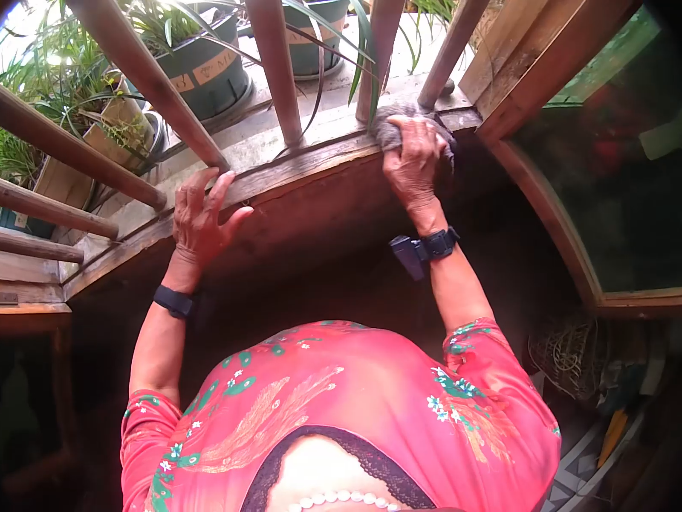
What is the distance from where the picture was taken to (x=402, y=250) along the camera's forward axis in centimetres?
37.2

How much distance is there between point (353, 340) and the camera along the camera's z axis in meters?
0.27

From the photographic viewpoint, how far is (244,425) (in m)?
0.17

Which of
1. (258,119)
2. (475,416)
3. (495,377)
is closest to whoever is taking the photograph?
(475,416)

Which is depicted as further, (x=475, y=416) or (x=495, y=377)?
(x=495, y=377)

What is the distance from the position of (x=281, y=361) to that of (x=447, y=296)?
24.6 centimetres

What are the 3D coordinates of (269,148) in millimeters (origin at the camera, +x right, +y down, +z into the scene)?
(-102, -156, 347)

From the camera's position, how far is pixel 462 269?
1.142ft

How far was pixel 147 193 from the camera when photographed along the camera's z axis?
283mm

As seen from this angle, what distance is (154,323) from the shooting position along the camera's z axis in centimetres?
28.5

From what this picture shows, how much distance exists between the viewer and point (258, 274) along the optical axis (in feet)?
2.35

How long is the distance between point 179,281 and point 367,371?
27.4 cm

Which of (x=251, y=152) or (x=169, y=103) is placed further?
(x=251, y=152)

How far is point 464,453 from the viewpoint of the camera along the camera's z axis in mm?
134

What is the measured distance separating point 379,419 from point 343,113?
0.39 m

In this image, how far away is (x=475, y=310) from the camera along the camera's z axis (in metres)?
0.34

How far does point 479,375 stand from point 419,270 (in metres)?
0.19

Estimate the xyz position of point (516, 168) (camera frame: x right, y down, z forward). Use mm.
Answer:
(290, -143, 344)

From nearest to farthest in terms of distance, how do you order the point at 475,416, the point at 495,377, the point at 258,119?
the point at 475,416 → the point at 495,377 → the point at 258,119

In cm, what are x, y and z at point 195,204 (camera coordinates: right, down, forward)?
(-17.8, -6.4, 28.2)

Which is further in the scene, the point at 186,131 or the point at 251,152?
the point at 251,152

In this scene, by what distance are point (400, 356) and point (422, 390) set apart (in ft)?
0.16

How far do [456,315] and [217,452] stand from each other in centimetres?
34.2
